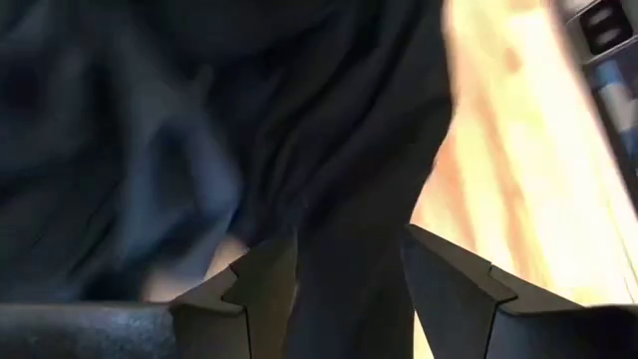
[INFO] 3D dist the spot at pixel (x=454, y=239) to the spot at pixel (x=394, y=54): 151 millimeters
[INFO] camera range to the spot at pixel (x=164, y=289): 193 millimeters
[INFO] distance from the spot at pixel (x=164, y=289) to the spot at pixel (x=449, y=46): 285 millimeters
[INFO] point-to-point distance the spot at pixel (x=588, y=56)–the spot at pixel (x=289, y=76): 271 millimeters
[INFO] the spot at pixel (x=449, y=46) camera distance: 276 millimeters
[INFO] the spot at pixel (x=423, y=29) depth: 259 millimeters
